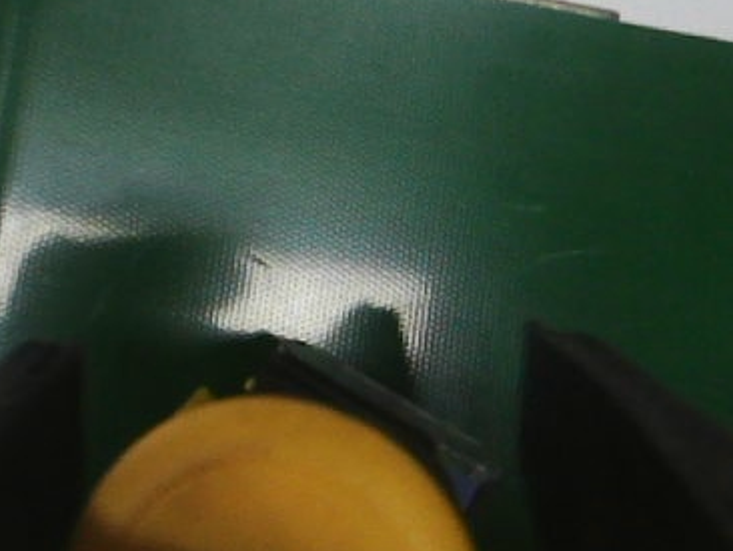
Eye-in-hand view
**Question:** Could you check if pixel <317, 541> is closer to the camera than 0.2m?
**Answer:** Yes.

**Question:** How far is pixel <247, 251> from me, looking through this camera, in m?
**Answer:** 0.166m.

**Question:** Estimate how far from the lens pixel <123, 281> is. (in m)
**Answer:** 0.161m.

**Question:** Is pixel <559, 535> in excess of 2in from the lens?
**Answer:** Yes.

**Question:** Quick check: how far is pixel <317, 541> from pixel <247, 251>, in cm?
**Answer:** 7.4cm.

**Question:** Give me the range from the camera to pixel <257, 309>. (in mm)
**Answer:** 166mm.

